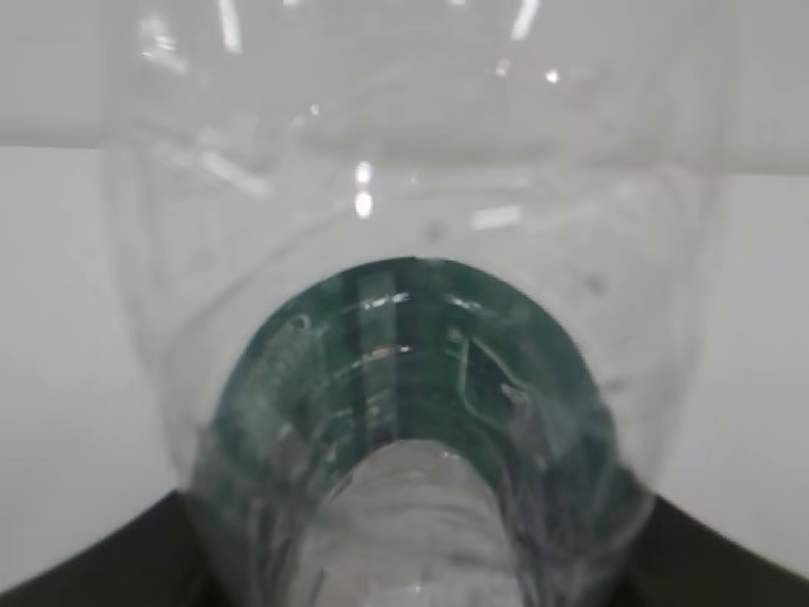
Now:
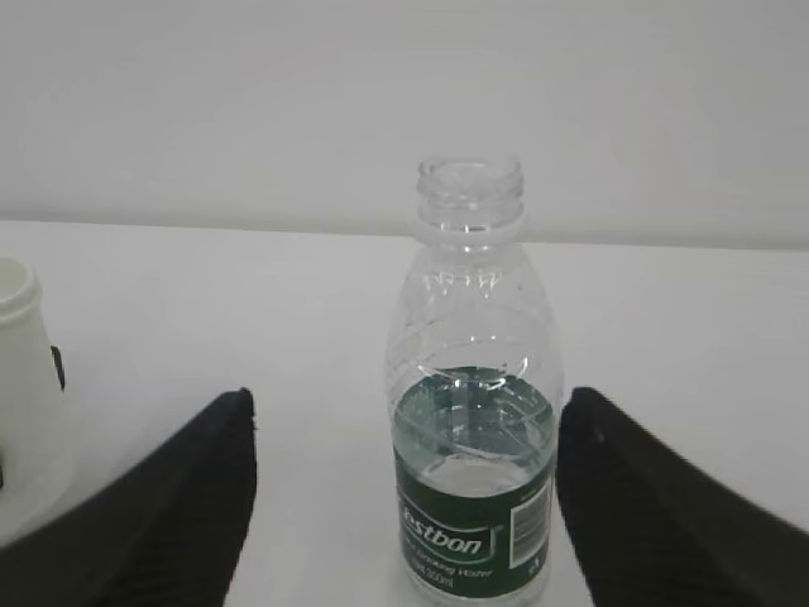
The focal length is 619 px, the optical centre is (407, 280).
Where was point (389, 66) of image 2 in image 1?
out of view
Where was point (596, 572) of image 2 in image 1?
on the gripper
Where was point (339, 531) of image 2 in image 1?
out of view
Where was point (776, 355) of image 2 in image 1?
out of view
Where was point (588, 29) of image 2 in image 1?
out of view
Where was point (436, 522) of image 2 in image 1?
out of view
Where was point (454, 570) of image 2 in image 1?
out of view
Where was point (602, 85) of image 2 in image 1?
out of view
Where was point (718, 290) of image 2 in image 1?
[742, 225]
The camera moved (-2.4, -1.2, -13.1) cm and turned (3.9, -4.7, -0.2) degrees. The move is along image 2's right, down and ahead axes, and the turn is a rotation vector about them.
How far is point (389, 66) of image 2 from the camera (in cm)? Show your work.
Same point in image 1: out of view, so can't triangulate
Estimated depth ≈ 44.7 cm
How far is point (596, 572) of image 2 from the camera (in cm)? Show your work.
Same point in image 1: it moves with the camera, so can't triangulate
Estimated depth ≈ 10.1 cm
